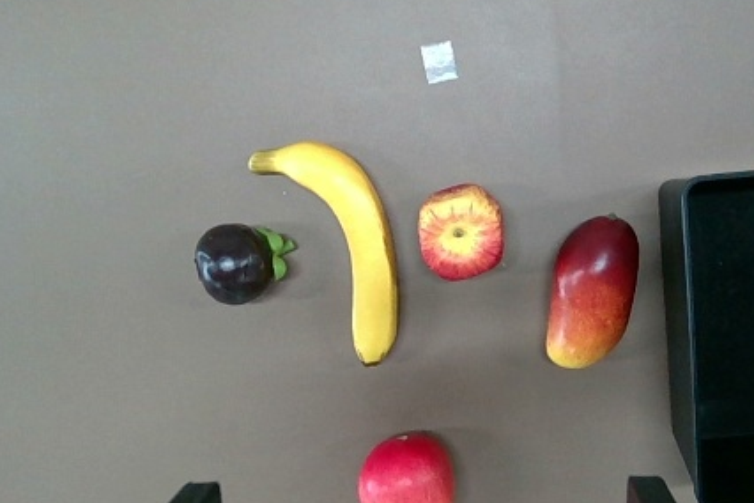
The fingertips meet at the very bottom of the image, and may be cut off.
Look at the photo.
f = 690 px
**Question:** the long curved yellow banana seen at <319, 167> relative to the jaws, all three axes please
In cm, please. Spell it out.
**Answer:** left by eleven centimetres, then up by eight centimetres, then forward by thirty-six centimetres

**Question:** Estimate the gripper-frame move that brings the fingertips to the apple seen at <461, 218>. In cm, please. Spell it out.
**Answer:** right by zero centimetres, then up by five centimetres, then forward by thirty-three centimetres

